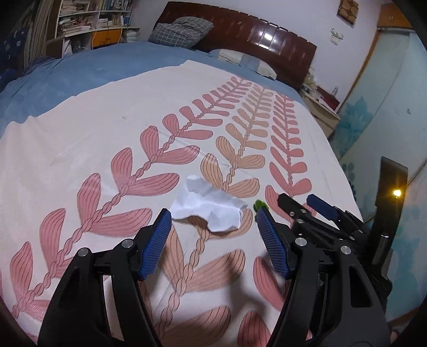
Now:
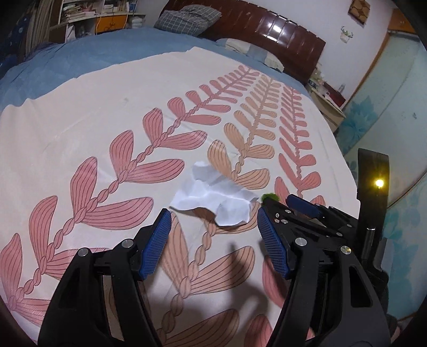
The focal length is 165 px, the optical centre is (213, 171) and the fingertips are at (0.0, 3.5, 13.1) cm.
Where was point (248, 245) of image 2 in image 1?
[239, 248]
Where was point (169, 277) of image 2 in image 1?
[167, 278]
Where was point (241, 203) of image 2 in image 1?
[231, 211]
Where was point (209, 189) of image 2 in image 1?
[202, 200]
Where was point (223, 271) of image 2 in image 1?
[216, 272]
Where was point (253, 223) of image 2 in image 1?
[244, 229]
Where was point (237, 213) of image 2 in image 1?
[228, 220]
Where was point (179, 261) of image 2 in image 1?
[176, 263]
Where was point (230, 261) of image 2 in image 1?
[222, 263]
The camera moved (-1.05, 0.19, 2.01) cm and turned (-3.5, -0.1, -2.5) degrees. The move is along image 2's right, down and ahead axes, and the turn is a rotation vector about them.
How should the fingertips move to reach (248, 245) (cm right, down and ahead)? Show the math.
Same point in image 1: (239, 248)
Lens distortion: too large to triangulate
Depth by eye ≈ 15.4 cm
Right of the camera ≈ 3.6 cm
Down from the camera ≈ 7.5 cm
Offset = (right, down, depth) − fingertips = (3.6, 7.5, 15.4) − (0.0, 3.5, 13.1) = (3.6, 4.0, 2.3) cm
Between the fingers? no
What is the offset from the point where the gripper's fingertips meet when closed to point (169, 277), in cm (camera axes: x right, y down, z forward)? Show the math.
Same point in image 1: (167, 278)
Lens distortion: too large to triangulate
Depth by eye ≈ 11.2 cm
Right of the camera ≈ -3.6 cm
Down from the camera ≈ 8.7 cm
Offset = (right, down, depth) − fingertips = (-3.6, 8.7, 11.2) − (0.0, 3.5, 13.1) = (-3.6, 5.2, -1.9) cm
Between the fingers? no
